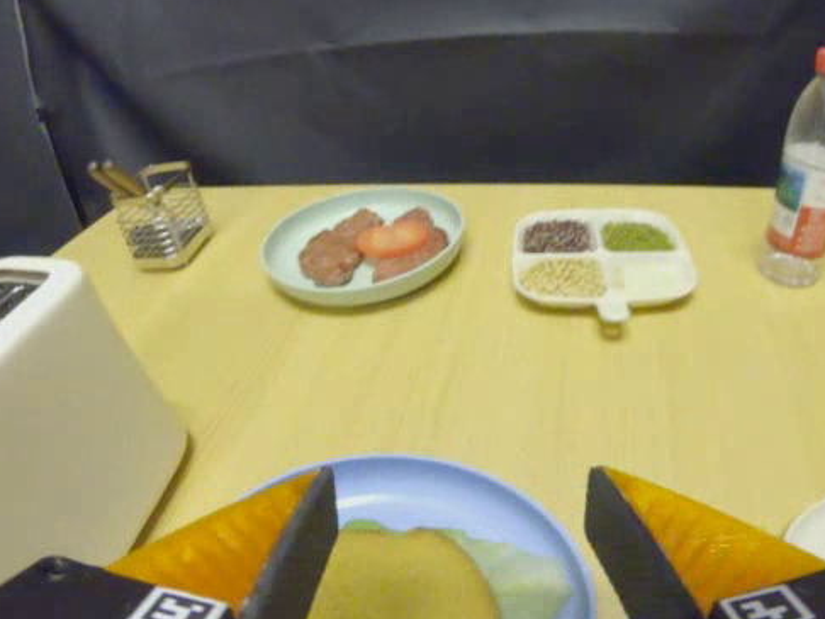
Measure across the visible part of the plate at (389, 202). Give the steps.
Physical size ≈ 20.5 cm
Opposite edges: (265, 269), (464, 225)
Size in pixels = sqrt((464 - 265)^2 + (269 - 225)^2) = 204 px
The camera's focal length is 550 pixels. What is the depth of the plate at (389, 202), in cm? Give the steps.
Depth = focal length * physical size / size in pixels = 550 * 20.5 / 204 = 55.3 cm
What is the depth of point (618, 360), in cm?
37.9
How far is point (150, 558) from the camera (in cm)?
8.0
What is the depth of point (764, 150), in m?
0.73
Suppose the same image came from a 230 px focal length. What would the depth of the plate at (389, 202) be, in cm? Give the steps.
Depth = focal length * physical size / size in pixels = 230 * 20.5 / 204 = 23.1 cm
